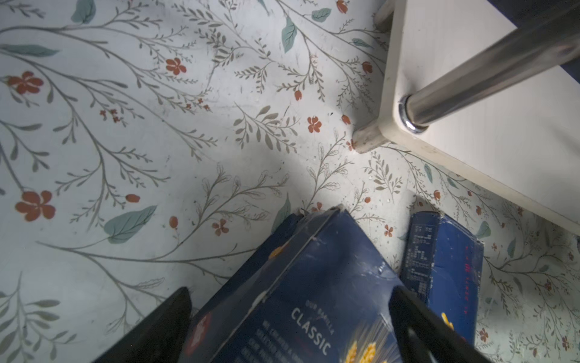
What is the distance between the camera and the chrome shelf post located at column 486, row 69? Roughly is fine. About 109 mm
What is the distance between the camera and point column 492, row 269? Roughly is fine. About 261 mm
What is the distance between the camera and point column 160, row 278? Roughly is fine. About 142 mm
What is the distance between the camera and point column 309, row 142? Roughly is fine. About 199 mm
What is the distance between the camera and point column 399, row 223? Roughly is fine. About 222 mm
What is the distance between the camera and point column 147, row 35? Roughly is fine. About 163 mm
